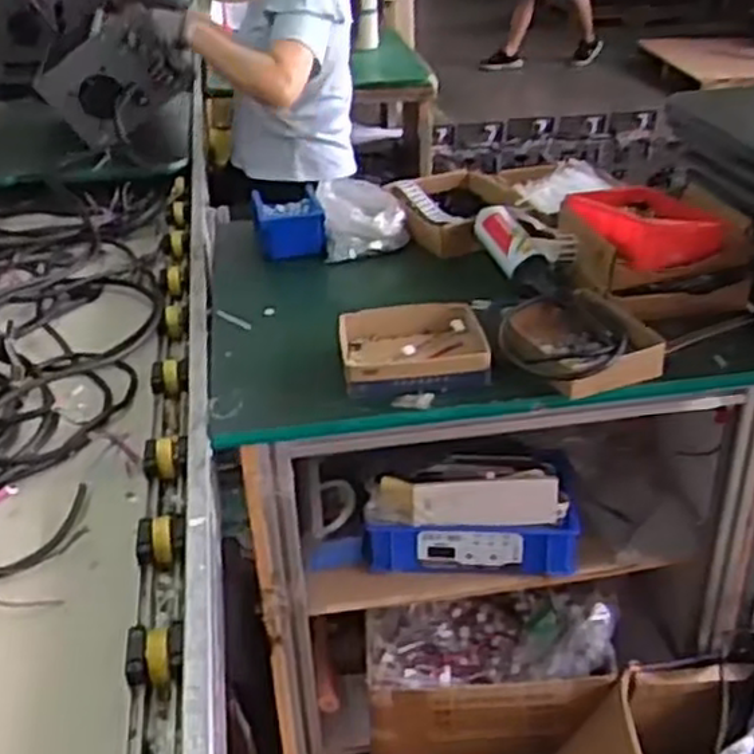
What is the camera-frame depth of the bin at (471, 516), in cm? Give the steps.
Opposite edges: (363, 512), (578, 517)
Real size parallel to the image plane ≈ 33.6 cm
Size in pixels = sqrt((578 - 363)^2 + (517 - 512)^2) = 215 px
Focal length ≈ 910 px
Depth = focal length * real size / size in pixels = 910 * 33.6 / 215 = 142.2 cm
